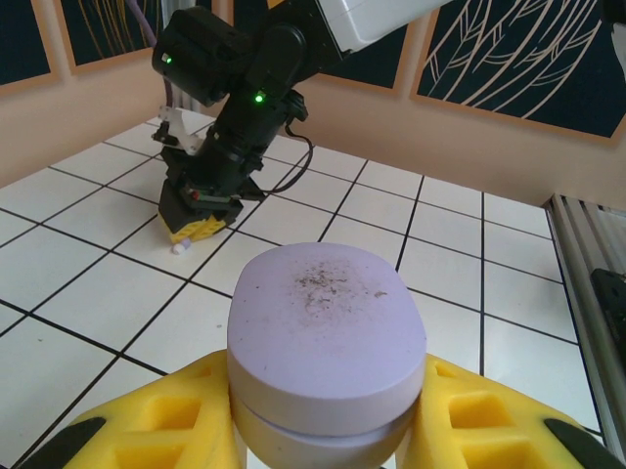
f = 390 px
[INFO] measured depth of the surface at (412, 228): 53 cm.
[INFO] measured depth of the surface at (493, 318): 41 cm.
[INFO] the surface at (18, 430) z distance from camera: 27 cm.
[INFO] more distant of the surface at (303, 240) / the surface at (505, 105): The surface at (505, 105).
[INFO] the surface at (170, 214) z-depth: 40 cm.
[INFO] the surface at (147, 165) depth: 57 cm.
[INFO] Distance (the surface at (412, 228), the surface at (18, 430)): 46 cm.
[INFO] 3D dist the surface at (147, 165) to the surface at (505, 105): 57 cm.
